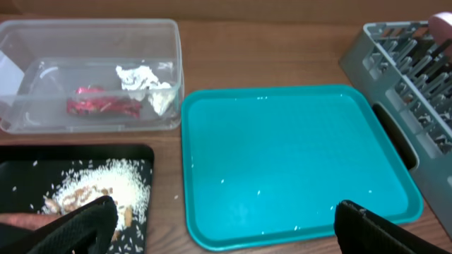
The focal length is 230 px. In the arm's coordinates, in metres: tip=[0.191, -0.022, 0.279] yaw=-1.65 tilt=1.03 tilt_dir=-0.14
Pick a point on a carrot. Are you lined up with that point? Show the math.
Carrot: at (30, 221)
Spot straight below the gripper: below the picture
Error right in the picture ≈ -0.242 m
Error up in the picture ≈ 0.035 m
Picture right, in the arm's axes = (cos(yaw), sin(yaw)) = (cos(-1.65), sin(-1.65)) = (-0.079, -0.997)
Picture up, in the arm's axes = (-sin(yaw), cos(yaw)) = (0.997, -0.079)
Move = error right × picture right + error up × picture up = -0.242 × (-0.079, -0.997) + 0.035 × (0.997, -0.079) = (0.054, 0.239) m
Target = tip + move = (0.191, -0.022) + (0.054, 0.239) = (0.245, 0.217) m
Distance to move = √(0.054² + 0.239²) = 0.245 m
Lined up (within 0.02 m)? 0.245 ≥ 0.02, so no
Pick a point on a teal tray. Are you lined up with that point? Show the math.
Teal tray: at (289, 152)
Spot straight below the gripper: below the picture
Error right in the picture ≈ 0.154 m
Error up in the picture ≈ 0.176 m
Picture right, in the arm's axes = (cos(yaw), sin(yaw)) = (cos(-1.65), sin(-1.65)) = (-0.079, -0.997)
Picture up, in the arm's axes = (-sin(yaw), cos(yaw)) = (0.997, -0.079)
Move = error right × picture right + error up × picture up = 0.154 × (-0.079, -0.997) + 0.176 × (0.997, -0.079) = (0.163, -0.167) m
Target = tip + move = (0.191, -0.022) + (0.163, -0.167) = (0.354, -0.189) m
Distance to move = √(0.163² + (-0.167)²) = 0.233 m
Lined up (within 0.02 m)? 0.233 ≥ 0.02, so no
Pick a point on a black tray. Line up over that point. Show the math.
Black tray: at (32, 178)
Spot straight below the gripper: below the picture
Error right in the picture ≈ -0.279 m
Error up in the picture ≈ 0.101 m
Picture right, in the arm's axes = (cos(yaw), sin(yaw)) = (cos(-1.65), sin(-1.65)) = (-0.079, -0.997)
Picture up, in the arm's axes = (-sin(yaw), cos(yaw)) = (0.997, -0.079)
Move = error right × picture right + error up × picture up = -0.279 × (-0.079, -0.997) + 0.101 × (0.997, -0.079) = (0.123, 0.270) m
Target = tip + move = (0.191, -0.022) + (0.123, 0.270) = (0.314, 0.248) m
Distance to move = √(0.123² + 0.270²) = 0.297 m
Lined up already (within 0.02 m)? 0.297 ≥ 0.02, so no
